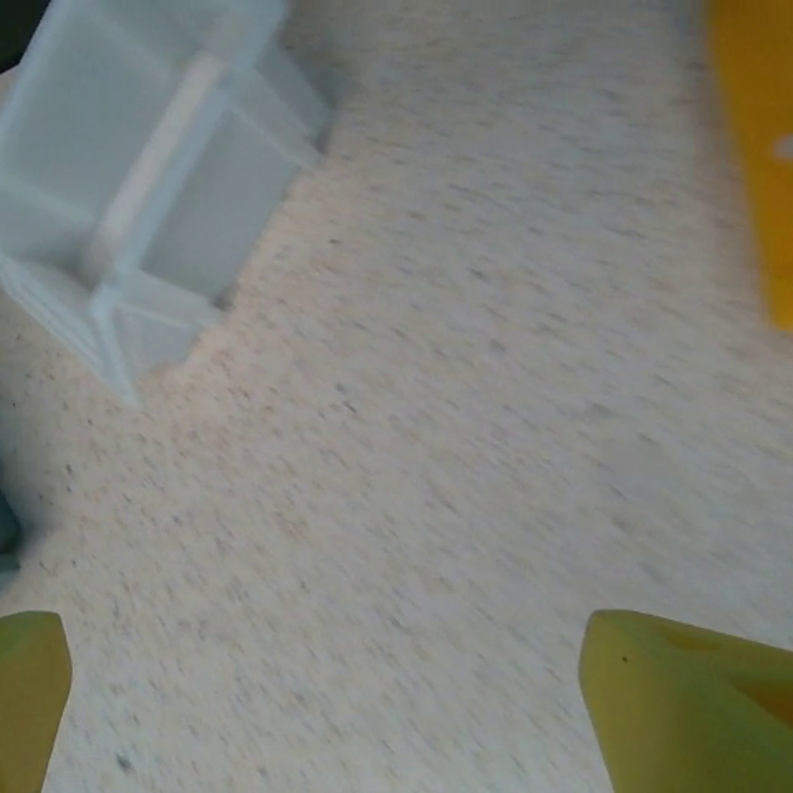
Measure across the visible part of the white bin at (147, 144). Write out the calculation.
Real size ≈ 13.0 cm
Opposite edges: (16, 81), (258, 233)
Size in the image = √((258 - 16)² + (233 - 81)²) = 286 px
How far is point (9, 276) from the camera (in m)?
0.34
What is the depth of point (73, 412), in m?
0.37
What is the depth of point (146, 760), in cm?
32.3
